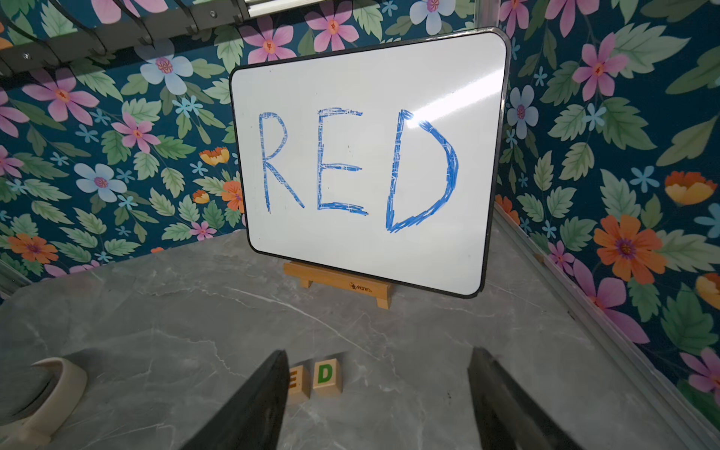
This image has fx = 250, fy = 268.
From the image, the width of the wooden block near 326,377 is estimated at 1.4 inches.
